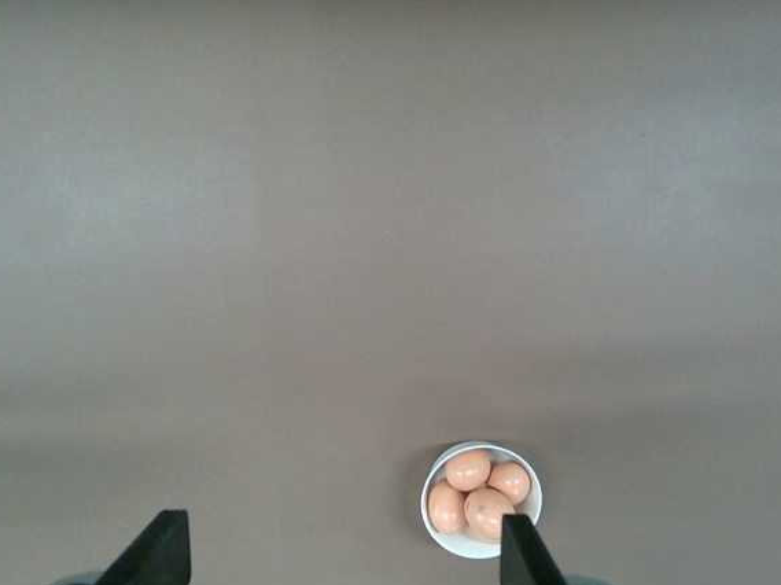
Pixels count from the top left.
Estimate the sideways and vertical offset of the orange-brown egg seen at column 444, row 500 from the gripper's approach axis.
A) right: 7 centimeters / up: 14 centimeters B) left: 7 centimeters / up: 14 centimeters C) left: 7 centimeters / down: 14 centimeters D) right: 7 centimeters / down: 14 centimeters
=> D
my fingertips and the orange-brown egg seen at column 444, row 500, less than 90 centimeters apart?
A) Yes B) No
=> A
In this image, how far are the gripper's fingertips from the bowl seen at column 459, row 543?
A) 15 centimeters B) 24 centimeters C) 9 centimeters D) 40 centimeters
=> D
